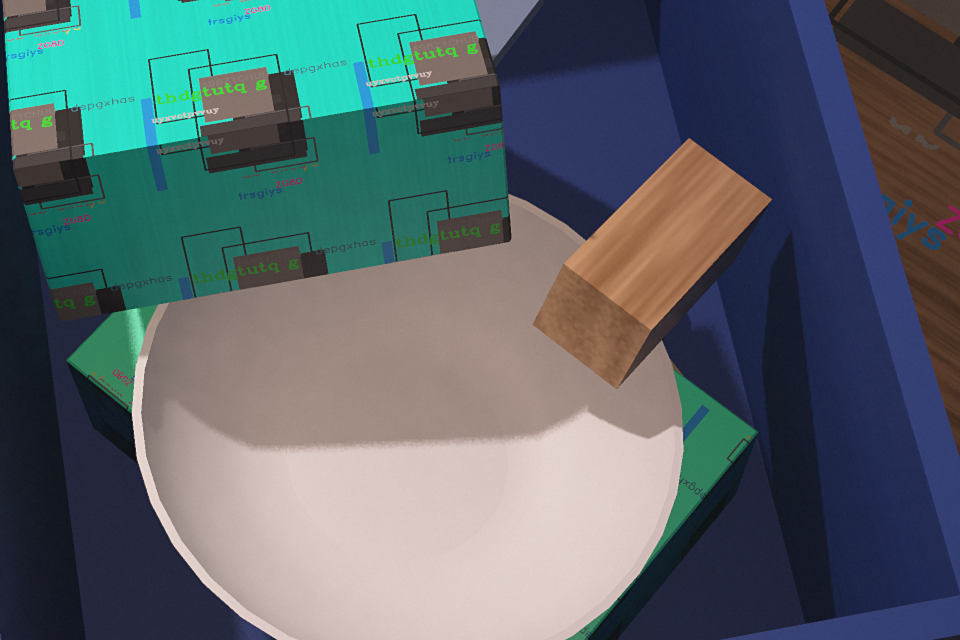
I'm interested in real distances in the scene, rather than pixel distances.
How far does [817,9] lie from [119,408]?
29.9 centimetres

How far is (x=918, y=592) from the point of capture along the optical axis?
2.298 ft

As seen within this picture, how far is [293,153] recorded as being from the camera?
70.3cm

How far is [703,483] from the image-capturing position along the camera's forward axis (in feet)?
2.692

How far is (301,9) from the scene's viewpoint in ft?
2.392

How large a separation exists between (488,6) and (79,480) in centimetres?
25.3

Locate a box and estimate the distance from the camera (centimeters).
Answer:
(248,141), 69.6 centimeters

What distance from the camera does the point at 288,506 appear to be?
30.13 inches

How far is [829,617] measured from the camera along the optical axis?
83.1 centimetres

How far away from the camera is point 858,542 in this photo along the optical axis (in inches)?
30.18

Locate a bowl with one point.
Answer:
(405, 449)

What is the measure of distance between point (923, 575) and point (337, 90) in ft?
0.777

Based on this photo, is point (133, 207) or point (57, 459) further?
point (57, 459)

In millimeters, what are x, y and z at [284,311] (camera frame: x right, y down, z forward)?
(-69, -3, 789)

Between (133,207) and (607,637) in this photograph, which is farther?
(607,637)

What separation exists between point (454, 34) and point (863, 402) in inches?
7.03

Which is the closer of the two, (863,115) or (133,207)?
(133,207)

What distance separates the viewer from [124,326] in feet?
2.764

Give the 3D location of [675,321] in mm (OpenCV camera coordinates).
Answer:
(67, 1, 769)
